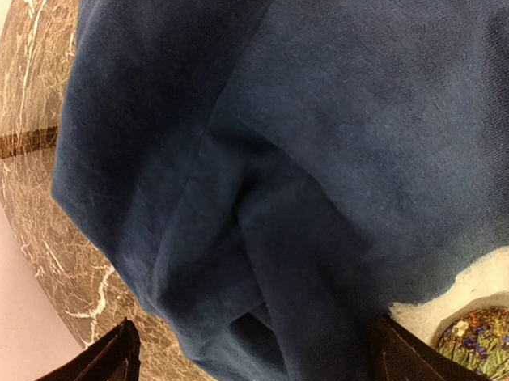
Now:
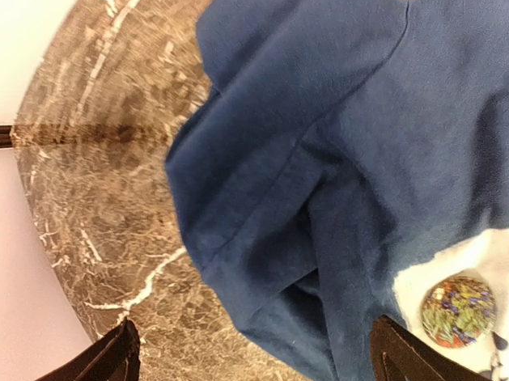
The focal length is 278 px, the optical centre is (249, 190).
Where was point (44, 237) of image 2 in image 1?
[23, 249]
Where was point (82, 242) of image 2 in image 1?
[47, 253]
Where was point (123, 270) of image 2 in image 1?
[80, 281]
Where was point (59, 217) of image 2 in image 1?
[28, 229]
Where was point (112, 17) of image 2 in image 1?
[32, 18]
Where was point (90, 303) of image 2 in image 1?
[68, 312]
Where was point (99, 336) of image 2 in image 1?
[84, 341]
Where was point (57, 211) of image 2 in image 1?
[25, 223]
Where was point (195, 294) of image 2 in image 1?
[139, 307]
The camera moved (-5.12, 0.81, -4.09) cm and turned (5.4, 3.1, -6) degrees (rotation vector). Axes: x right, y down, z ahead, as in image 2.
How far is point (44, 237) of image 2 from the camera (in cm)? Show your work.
Same point in image 1: (23, 249)
Lens distortion: too large to triangulate
Estimated depth ≈ 29.7 cm
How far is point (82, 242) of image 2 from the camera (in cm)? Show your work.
Same point in image 1: (47, 253)
Lens distortion: too large to triangulate
Estimated depth ≈ 25.0 cm
